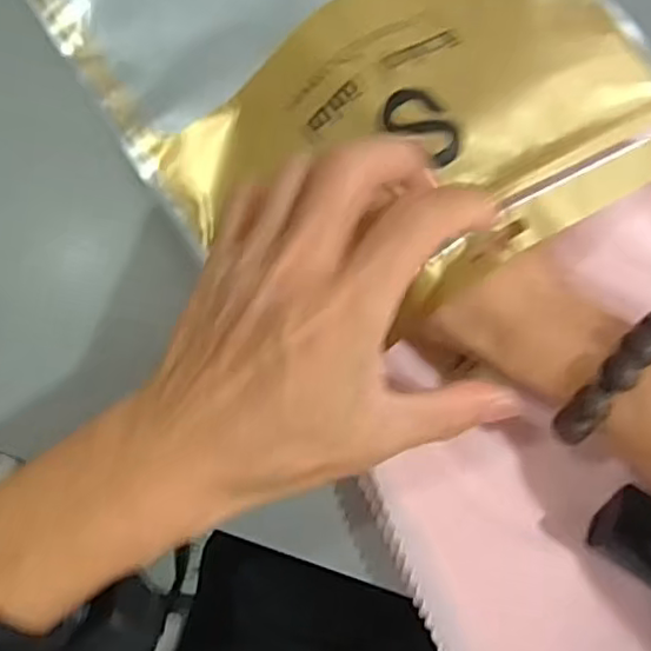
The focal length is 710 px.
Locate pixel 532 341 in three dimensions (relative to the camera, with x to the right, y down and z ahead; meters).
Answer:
(0.084, 0.006, 0.288)

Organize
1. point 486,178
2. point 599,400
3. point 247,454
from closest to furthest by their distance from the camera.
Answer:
point 247,454, point 599,400, point 486,178

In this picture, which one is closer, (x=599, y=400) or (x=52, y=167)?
(x=599, y=400)

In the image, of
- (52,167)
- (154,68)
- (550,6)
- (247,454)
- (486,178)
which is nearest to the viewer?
(247,454)

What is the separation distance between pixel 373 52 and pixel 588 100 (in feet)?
0.334

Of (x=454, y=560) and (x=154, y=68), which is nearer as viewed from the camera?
(x=454, y=560)

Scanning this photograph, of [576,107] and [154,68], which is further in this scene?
[154,68]

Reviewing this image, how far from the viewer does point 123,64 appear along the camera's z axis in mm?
372

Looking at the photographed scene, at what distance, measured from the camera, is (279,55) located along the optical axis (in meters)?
0.349

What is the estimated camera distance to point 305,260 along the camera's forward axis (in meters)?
0.244

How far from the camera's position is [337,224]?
24.6 centimetres

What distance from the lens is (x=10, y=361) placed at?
0.510 meters

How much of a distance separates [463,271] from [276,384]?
10.5 centimetres

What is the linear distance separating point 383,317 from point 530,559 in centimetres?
15.5

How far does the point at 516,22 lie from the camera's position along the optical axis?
332 mm

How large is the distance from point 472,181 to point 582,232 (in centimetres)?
7.2

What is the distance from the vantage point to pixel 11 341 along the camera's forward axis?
508 mm

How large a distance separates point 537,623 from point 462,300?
5.84 inches

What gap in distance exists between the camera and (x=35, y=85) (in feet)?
1.533

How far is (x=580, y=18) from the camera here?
33.6 cm

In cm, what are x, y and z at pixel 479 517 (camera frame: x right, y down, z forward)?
(7.0, 8.6, 32.9)

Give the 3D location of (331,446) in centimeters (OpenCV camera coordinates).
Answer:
(0.2, 4.2, 25.5)

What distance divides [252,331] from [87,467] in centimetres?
7.6
